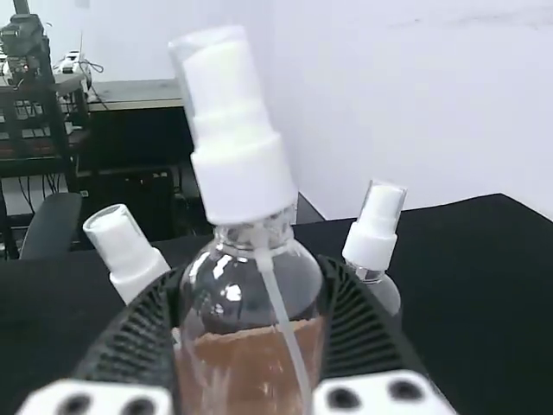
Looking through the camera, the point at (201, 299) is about 4.2 inches away.
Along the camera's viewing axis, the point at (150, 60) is 75.2 inches out.
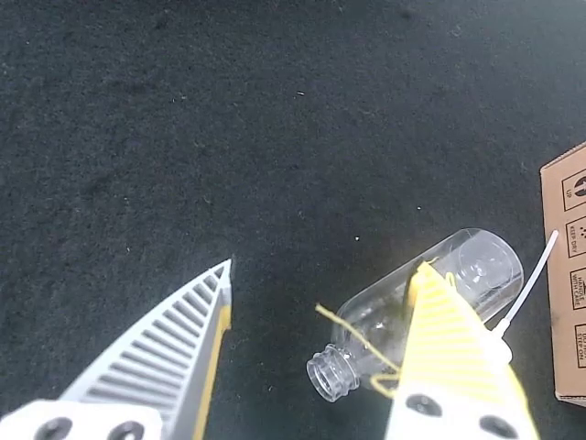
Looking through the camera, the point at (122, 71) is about 8.6 inches away.
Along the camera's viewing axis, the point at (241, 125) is 8.9 inches out.
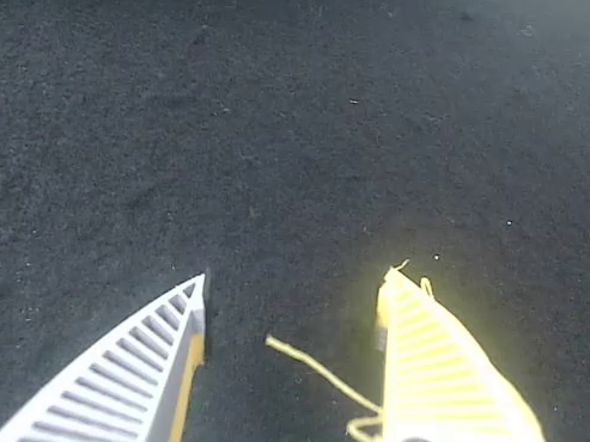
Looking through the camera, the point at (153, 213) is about 8.6 inches away.
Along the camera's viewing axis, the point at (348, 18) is 12.2 inches out.
